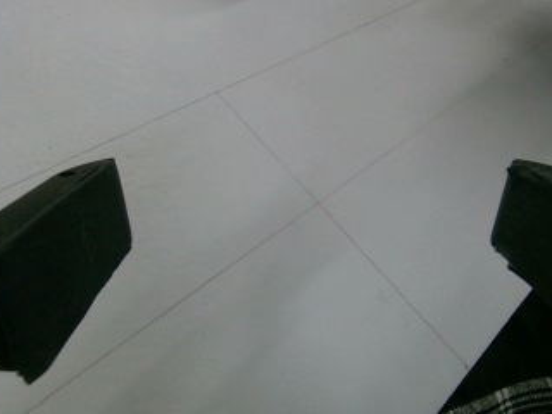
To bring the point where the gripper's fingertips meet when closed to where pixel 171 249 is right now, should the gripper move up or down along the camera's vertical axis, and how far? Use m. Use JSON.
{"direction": "down", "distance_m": 0.024}

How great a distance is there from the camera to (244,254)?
18.2 cm

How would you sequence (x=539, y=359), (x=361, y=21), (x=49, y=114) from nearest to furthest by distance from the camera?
(x=539, y=359) → (x=49, y=114) → (x=361, y=21)

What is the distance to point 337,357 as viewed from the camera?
0.17 meters

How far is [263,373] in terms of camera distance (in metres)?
0.16

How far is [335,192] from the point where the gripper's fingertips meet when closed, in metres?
0.10

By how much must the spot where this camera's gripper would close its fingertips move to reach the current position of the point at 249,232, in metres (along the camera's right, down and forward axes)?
(-0.021, 0.017, 0.081)

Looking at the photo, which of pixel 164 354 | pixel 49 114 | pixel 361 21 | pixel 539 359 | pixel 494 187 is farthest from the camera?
pixel 361 21

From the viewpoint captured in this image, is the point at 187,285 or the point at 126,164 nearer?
the point at 187,285

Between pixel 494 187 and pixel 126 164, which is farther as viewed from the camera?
pixel 494 187

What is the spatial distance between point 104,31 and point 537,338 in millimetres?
303

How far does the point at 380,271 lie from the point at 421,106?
128mm

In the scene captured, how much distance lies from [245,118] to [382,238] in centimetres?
10.4

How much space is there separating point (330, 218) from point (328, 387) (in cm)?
8.2

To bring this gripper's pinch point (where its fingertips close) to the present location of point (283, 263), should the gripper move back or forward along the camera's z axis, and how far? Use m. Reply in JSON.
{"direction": "forward", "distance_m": 0.076}

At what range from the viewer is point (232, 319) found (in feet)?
0.55

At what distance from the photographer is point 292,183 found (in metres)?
0.21

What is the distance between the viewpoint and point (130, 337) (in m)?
0.16

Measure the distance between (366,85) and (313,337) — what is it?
171 millimetres

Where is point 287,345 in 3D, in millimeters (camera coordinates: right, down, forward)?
(5, 61, 165)

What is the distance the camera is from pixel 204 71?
0.23 m

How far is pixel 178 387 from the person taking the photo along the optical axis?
0.495 feet

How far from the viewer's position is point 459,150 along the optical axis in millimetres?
239

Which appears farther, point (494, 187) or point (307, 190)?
point (494, 187)

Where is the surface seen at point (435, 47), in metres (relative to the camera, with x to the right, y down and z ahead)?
(0.123, -0.123, 0.284)

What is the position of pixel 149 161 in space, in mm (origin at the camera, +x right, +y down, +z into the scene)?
(-66, -24, 198)

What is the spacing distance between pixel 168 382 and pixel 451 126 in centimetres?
22.5
